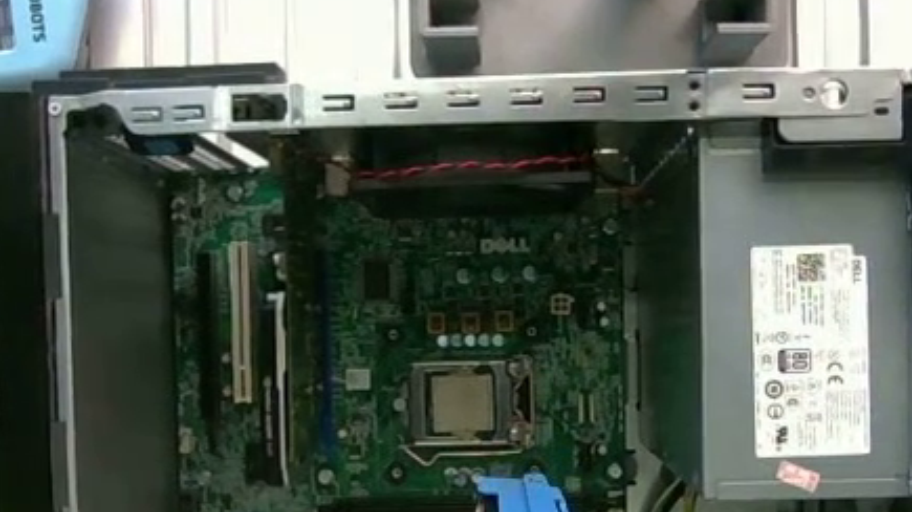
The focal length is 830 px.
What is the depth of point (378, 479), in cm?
44.9
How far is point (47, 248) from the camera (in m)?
0.297
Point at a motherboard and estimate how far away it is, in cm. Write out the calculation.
Location: (376, 361)
Endpoints: (178, 397), (625, 388)
Size in pixels = √((625 - 178)² + (397 - 388)²) = 447 px
Physical size ≈ 24.2 cm
Depth = focal length × physical size / size in pixels = 830 × 24.2 / 447 = 44.9 cm
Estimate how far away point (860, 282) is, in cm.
30.2
